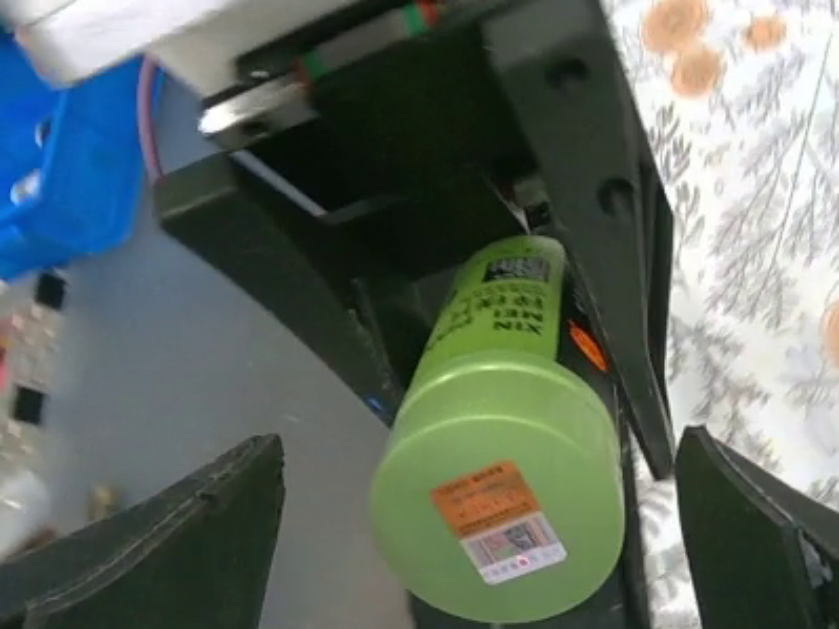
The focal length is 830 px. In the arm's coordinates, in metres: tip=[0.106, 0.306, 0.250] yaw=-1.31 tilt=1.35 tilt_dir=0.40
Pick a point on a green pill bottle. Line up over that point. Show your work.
Green pill bottle: at (499, 474)
Going straight down, the gripper lands at: (481, 451)
Offset right in the image ≈ 0.001 m
Offset up in the image ≈ -0.003 m
Image right, in the arm's axes = (cos(yaw), sin(yaw)) = (cos(-1.31), sin(-1.31)) = (0.258, -0.966)
Image up, in the arm's axes = (-sin(yaw), cos(yaw)) = (0.966, 0.258)
Move = offset right × image right + offset up × image up = 0.001 × (0.258, -0.966) + (-0.003) × (0.966, 0.258) = (-0.003, -0.002) m
New position = tip + move = (0.106, 0.306) + (-0.003, -0.002) = (0.103, 0.304) m
Length of the move = √((-0.003)² + (-0.002)²) = 0.004 m
Lined up before moving (within 0.02 m)? 0.004 < 0.02, so yes
